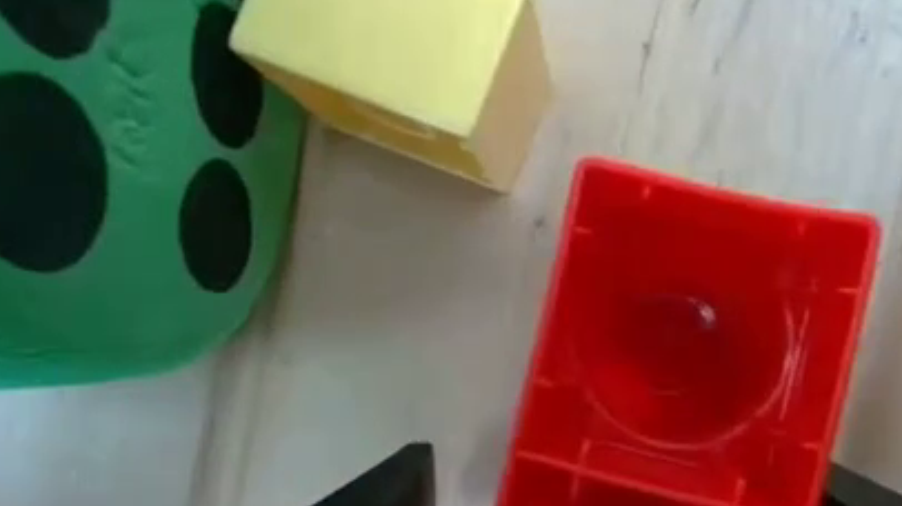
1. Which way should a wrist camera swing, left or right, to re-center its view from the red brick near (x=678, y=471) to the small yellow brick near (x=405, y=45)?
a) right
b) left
b
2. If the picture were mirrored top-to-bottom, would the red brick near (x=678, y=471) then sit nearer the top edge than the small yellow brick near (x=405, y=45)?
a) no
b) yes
b
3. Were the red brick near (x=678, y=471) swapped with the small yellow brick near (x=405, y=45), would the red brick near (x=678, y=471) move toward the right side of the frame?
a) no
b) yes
a
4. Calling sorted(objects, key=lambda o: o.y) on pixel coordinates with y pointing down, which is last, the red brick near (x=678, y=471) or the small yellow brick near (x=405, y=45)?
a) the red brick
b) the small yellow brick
a
